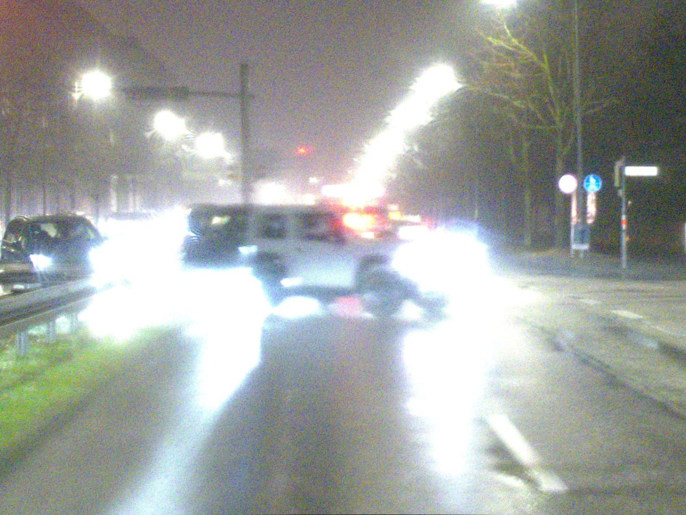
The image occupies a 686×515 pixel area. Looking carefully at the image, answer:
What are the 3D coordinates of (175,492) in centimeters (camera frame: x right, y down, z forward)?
(-96, 134, 846)

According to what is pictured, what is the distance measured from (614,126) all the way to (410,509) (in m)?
45.6

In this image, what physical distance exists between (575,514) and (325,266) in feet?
50.3

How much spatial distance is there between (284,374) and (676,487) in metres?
6.43

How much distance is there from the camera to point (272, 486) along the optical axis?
858 cm

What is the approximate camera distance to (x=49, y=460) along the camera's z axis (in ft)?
31.3

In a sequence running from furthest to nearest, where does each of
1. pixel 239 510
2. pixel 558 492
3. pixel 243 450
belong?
1. pixel 243 450
2. pixel 558 492
3. pixel 239 510

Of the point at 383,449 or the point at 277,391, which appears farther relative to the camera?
the point at 277,391

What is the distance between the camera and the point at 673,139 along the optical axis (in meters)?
45.7

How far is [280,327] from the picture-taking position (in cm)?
2016

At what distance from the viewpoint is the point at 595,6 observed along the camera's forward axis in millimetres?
55958

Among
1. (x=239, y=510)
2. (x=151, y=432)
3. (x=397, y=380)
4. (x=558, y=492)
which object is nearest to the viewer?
(x=239, y=510)

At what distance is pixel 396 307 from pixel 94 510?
14.6 metres

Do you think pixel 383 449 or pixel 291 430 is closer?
pixel 383 449

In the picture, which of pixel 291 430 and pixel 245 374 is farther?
pixel 245 374

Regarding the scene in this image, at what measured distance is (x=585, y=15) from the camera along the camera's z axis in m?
56.0

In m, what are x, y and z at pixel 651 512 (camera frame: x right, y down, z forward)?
(1.67, 1.38, 7.97)

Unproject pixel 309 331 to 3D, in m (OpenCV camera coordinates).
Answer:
(-0.45, 1.00, 19.86)

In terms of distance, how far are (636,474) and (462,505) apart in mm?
1471

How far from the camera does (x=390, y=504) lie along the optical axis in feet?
26.9

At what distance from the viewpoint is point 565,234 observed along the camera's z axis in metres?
52.8

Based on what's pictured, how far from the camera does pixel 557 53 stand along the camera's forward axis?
190ft

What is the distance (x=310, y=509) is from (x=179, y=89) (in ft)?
126
